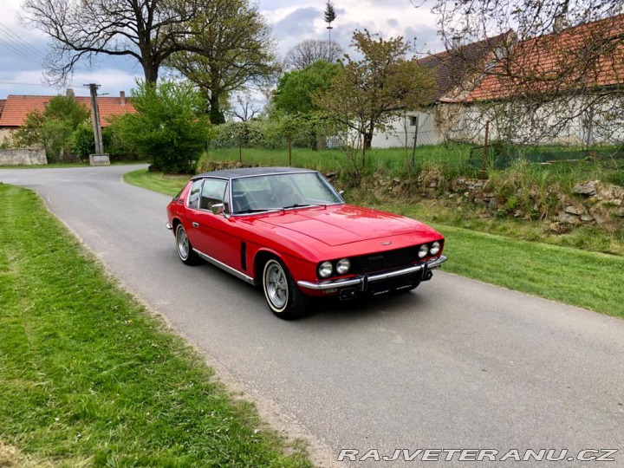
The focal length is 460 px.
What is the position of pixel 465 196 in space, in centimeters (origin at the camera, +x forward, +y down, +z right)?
(1088, -90, 366)

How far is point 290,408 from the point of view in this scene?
3199 millimetres

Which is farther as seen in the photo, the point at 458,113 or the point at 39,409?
the point at 458,113

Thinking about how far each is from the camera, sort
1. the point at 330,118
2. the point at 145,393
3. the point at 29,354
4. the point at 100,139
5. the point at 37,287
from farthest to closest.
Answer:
the point at 100,139
the point at 330,118
the point at 37,287
the point at 29,354
the point at 145,393

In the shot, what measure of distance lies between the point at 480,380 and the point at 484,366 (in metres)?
0.25

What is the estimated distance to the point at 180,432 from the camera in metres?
2.85

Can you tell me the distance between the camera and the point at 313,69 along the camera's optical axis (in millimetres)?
37531

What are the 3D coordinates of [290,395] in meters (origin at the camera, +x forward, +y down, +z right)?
(3.37, 1.19, -0.16)

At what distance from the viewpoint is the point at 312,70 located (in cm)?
3712

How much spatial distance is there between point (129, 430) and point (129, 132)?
81.7ft

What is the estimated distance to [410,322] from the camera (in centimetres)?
468

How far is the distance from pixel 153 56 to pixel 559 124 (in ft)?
108

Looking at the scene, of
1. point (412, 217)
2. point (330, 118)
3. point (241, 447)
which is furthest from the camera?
point (330, 118)

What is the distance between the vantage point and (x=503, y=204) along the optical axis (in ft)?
32.7

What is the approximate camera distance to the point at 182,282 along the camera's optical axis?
248 inches

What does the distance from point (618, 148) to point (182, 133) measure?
855 inches

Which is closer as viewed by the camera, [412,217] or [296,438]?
[296,438]

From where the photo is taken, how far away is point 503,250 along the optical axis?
7883 millimetres

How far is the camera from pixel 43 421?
2.96 metres

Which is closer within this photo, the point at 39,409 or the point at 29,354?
the point at 39,409

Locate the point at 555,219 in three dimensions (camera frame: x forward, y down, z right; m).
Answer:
(8.98, -0.28, 4.80)

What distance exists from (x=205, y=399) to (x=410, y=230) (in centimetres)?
286

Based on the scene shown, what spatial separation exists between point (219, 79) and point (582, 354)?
136ft
